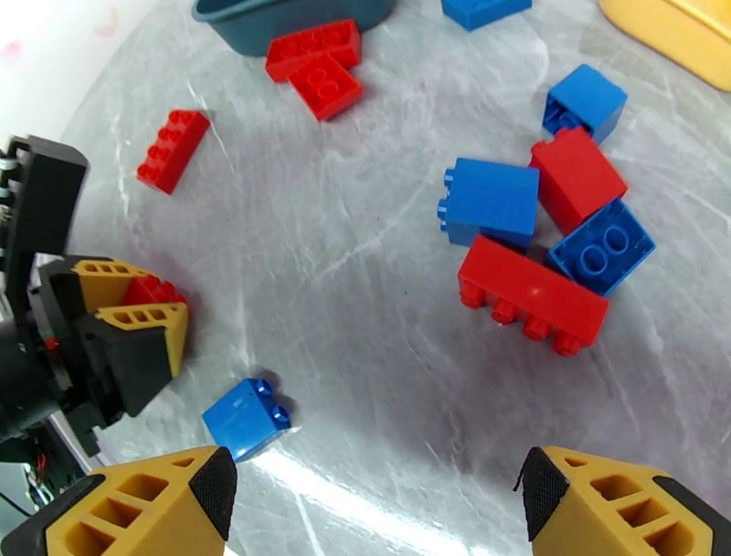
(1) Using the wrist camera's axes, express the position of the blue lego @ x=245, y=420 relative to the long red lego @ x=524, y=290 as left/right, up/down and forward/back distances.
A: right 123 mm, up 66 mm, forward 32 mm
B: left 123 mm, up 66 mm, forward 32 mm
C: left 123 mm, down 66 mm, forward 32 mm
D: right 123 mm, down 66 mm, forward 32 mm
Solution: C
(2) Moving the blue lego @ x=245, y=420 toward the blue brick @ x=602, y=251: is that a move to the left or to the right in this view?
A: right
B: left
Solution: A
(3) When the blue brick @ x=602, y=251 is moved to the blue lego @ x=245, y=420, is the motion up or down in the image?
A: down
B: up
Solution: A
